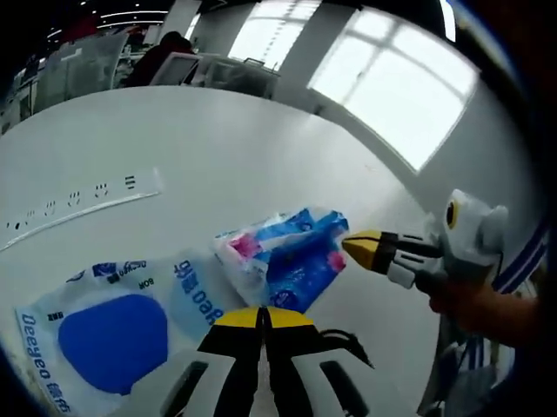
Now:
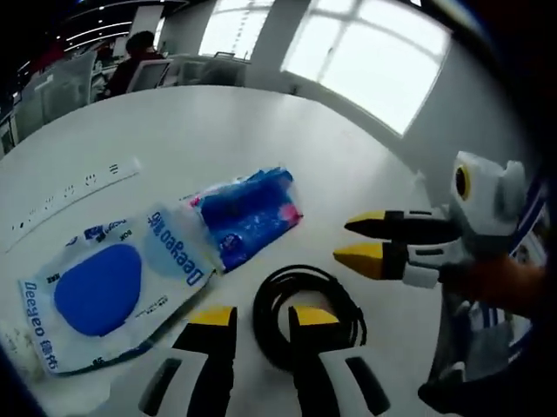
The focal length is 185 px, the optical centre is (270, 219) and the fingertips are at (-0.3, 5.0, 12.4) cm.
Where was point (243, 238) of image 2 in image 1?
[297, 295]
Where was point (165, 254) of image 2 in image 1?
[198, 317]
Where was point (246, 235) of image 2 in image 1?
[300, 291]
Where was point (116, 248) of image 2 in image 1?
[134, 299]
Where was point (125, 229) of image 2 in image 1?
[146, 277]
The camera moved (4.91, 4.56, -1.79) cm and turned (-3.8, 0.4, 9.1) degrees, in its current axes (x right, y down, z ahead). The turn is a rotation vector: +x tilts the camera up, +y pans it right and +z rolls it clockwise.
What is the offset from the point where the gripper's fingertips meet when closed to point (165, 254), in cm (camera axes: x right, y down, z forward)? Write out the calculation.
Same point in image 1: (198, 317)
Lens distortion: too large to triangulate
Depth: about 14.5 cm
Right of the camera: about -9.4 cm
Down from the camera: about 3.2 cm
Offset = (right, down, depth) - fingertips = (-9.4, 3.2, 14.5) - (-0.3, 5.0, 12.4) = (-9.1, -1.8, 2.1) cm
Between the fingers? no
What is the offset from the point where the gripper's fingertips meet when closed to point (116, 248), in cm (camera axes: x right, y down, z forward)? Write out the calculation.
Same point in image 1: (134, 299)
Lens distortion: too large to triangulate
Depth: about 13.0 cm
Right of the camera: about -14.9 cm
Down from the camera: about 2.8 cm
Offset = (right, down, depth) - fingertips = (-14.9, 2.8, 13.0) - (-0.3, 5.0, 12.4) = (-14.6, -2.2, 0.6) cm
Between the fingers? no
